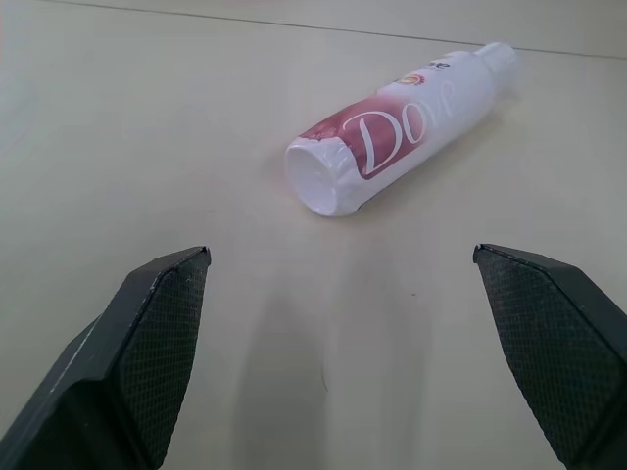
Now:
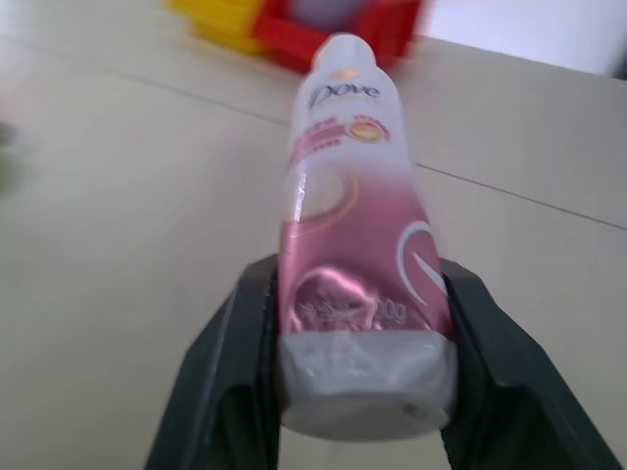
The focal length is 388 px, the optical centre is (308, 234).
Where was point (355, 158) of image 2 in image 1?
moved
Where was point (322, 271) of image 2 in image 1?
moved
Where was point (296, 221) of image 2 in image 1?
moved
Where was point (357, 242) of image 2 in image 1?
moved
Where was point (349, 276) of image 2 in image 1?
moved
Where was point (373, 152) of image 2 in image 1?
moved
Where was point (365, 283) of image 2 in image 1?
moved
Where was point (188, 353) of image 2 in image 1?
on the gripper
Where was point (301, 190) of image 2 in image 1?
moved
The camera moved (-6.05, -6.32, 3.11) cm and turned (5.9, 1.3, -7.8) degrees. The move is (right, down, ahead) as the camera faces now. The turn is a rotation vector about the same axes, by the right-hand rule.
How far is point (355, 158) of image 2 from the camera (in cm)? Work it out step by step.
Same point in image 1: it moved, so can't triangulate
Depth by eye ≈ 8.9 cm
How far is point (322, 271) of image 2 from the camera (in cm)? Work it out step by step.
Same point in image 1: it moved, so can't triangulate
Depth by eye ≈ 6.7 cm
